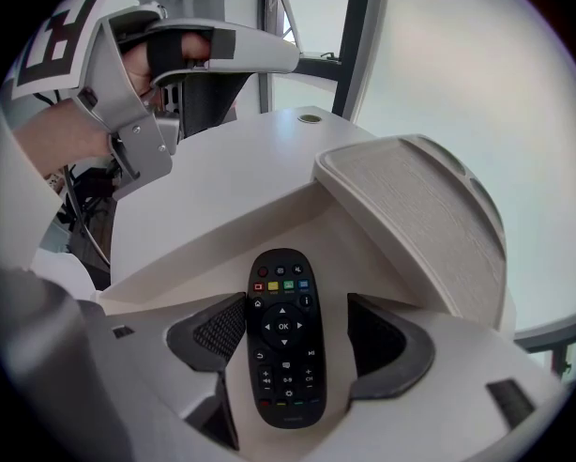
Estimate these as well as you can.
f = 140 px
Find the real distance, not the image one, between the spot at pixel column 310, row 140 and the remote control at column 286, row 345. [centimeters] ~32.0 centimeters
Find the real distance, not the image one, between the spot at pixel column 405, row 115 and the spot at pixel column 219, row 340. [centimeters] ~81.8 centimeters
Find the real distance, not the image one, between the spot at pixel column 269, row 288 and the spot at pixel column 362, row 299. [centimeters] ~7.0 centimeters
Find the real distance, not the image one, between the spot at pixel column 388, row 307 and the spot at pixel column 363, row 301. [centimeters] ~1.8 centimeters
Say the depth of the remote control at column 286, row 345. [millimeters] Somewhere near 88 millimeters.
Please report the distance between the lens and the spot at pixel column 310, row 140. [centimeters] Its depth is about 25.6 centimeters.
